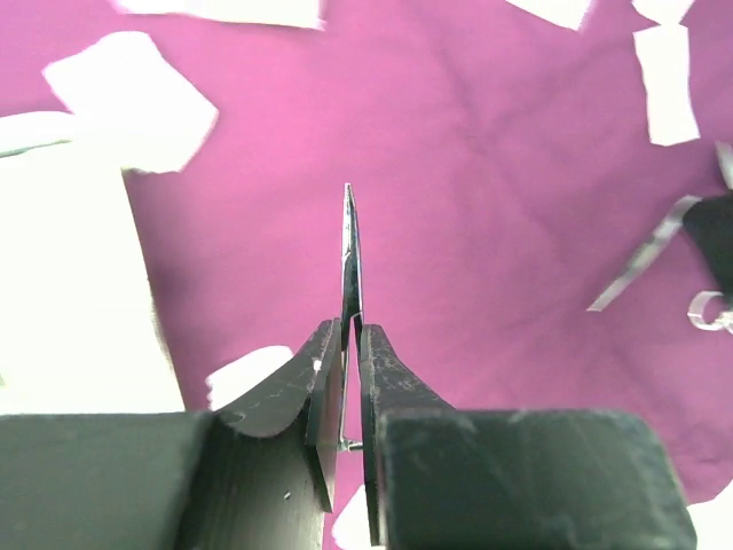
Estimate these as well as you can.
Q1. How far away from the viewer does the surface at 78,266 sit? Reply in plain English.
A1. Maybe 275 mm.

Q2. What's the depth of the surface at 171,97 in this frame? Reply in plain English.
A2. It's 264 mm away.

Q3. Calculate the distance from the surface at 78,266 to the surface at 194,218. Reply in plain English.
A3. Somewhere around 76 mm.

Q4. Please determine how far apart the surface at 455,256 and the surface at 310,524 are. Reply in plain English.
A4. That's roughly 228 mm.

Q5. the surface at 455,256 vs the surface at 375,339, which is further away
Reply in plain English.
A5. The surface at 455,256.

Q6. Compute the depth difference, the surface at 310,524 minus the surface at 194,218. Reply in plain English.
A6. Around -195 mm, I think.

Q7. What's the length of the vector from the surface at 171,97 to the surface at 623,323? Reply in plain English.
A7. About 328 mm, straight-line.

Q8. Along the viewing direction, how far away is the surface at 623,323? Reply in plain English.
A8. Depth: 308 mm.

